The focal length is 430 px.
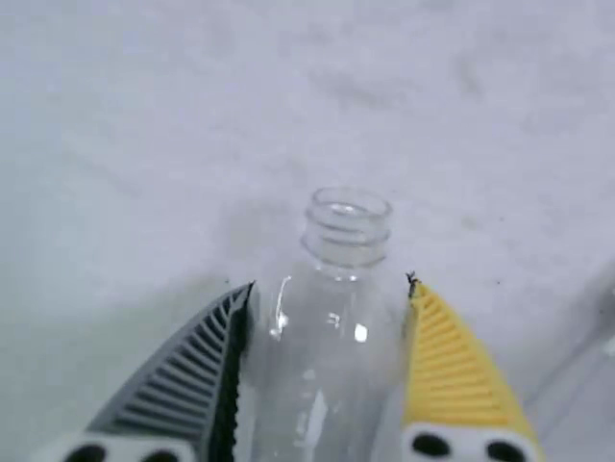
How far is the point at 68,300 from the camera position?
0.441 feet

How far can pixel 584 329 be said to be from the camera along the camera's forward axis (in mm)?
157

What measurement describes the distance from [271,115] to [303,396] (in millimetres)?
86

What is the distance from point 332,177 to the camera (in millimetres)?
127

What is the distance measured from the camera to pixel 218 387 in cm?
9.1

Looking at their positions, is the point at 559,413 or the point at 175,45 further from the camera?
the point at 559,413

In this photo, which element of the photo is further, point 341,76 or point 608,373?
point 608,373

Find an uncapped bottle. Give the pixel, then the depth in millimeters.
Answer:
[336, 327], 134 millimeters

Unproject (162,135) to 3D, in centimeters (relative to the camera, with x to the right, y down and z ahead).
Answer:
(-3.9, -2.7, 11.8)

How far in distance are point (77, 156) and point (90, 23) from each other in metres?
0.034

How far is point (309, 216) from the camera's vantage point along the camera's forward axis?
0.131m

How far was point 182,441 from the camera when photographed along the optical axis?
76 millimetres

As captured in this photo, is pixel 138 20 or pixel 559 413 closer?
pixel 138 20

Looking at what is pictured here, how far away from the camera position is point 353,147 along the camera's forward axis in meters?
0.124

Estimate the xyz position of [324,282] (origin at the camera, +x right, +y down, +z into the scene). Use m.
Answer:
(0.005, 0.014, 0.132)

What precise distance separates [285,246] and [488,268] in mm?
67

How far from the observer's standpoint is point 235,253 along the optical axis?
133 mm

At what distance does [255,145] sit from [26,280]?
80 millimetres
